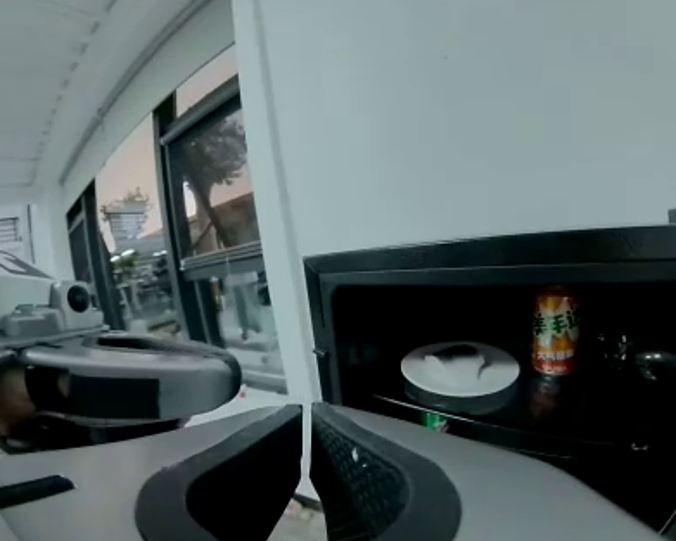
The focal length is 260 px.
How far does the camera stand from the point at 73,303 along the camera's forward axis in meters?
0.113

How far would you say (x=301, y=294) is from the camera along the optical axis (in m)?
0.723

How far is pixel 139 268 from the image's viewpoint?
1608 millimetres

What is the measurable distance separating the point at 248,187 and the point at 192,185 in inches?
16.23

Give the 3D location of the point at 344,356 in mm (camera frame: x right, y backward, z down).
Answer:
(9, -279, 95)

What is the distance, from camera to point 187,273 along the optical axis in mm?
1322

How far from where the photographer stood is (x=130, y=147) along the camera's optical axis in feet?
4.594

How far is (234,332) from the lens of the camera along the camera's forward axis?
4.393 feet

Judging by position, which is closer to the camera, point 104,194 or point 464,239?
point 464,239

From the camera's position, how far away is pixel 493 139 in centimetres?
47.8

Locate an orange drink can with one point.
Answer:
[554,332]

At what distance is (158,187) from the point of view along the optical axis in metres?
1.254

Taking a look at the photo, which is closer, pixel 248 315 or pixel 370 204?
pixel 370 204

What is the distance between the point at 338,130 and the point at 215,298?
3.702 feet

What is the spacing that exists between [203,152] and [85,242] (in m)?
1.971

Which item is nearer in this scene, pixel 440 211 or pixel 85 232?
pixel 440 211

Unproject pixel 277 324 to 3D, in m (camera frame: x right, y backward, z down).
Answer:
(-0.178, -0.749, 0.160)

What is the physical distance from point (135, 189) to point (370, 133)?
170.3cm
